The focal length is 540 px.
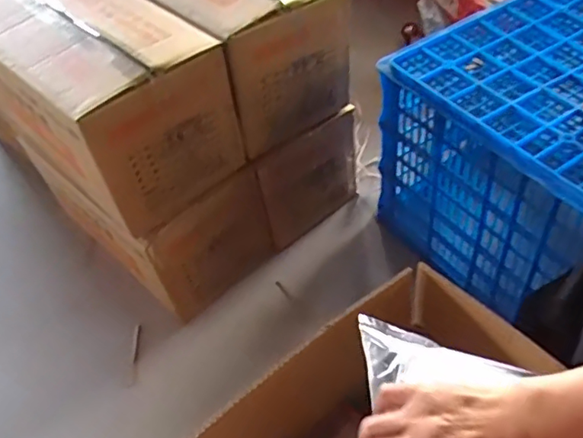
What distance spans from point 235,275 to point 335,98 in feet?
1.344

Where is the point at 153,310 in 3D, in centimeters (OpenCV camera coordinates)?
(-28.2, 18.8, 113.1)

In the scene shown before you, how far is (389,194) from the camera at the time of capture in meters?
1.140

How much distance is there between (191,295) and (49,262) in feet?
1.459

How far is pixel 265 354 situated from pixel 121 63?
593 mm

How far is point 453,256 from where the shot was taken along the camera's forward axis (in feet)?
3.383

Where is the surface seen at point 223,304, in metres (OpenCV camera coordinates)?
(-0.137, 0.174, 1.110)

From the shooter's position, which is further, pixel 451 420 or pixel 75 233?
pixel 75 233

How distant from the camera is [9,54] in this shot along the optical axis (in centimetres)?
85.0

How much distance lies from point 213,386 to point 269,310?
7.04 inches

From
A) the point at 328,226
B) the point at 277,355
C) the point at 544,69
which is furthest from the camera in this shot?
the point at 328,226

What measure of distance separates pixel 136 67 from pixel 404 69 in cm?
43.8

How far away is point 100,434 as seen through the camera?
0.967m

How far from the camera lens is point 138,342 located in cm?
108.9

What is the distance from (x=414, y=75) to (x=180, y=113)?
15.47 inches

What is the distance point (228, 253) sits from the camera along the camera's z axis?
109.3 cm

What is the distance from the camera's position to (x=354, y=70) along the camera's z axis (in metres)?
1.499

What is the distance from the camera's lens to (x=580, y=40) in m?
0.915

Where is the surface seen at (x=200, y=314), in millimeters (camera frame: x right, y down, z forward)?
(-182, 191, 1099)

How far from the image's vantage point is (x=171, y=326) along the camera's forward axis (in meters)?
1.092

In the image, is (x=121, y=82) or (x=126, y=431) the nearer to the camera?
(x=121, y=82)

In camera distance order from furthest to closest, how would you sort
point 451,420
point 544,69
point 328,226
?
point 328,226 → point 544,69 → point 451,420

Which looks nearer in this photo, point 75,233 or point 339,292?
point 339,292
